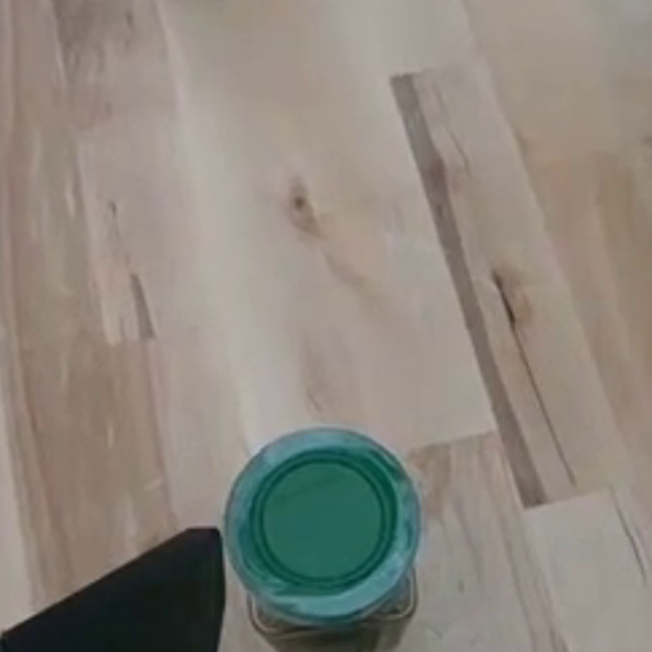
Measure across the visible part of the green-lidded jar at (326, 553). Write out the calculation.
Real size ≈ 4.6 cm
Edges: (312, 429), (335, 629)
Size in the image = sqrt((335 - 312)^2 + (629 - 429)^2) = 201 px
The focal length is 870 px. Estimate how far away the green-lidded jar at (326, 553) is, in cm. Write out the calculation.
Distance = focal length * real size / size in the image = 870 * 4.6 / 201 = 19.9 cm
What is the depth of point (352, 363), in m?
0.33
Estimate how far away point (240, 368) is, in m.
0.33
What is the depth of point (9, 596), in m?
0.29
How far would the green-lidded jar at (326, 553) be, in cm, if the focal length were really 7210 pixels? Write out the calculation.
Distance = focal length * real size / size in the image = 7210 * 4.6 / 201 = 165.0 cm
